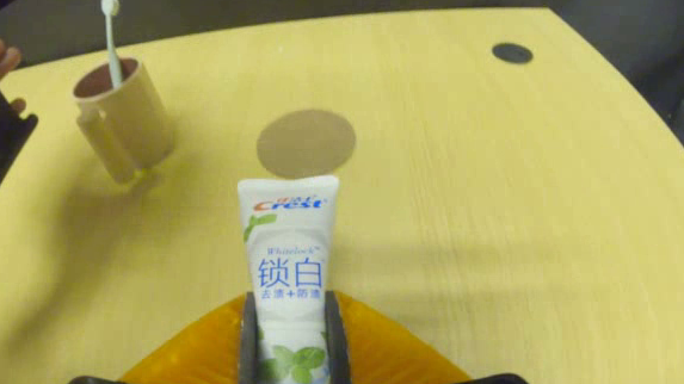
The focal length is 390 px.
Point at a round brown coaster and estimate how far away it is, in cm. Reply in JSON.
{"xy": [304, 143], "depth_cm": 37.6}
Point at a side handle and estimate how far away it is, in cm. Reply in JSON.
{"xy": [109, 147], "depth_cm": 34.2}
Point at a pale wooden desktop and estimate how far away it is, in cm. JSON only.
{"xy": [510, 228], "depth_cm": 26.5}
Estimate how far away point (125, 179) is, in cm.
37.2
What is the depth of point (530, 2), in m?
0.508
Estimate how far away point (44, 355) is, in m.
0.234
